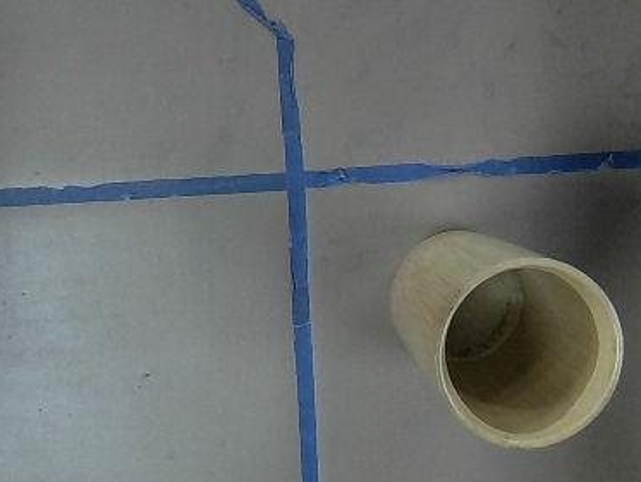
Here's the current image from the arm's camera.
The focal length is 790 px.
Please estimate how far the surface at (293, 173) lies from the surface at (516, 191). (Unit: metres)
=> About 0.13 metres apart.
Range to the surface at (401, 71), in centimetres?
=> The surface at (401, 71) sits about 45 centimetres away.
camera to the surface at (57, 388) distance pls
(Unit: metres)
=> 0.46 metres from the camera.
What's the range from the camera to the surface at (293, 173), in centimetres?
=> 45 centimetres or so.
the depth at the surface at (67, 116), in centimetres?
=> Estimated at 44 centimetres.
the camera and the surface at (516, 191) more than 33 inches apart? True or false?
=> False.
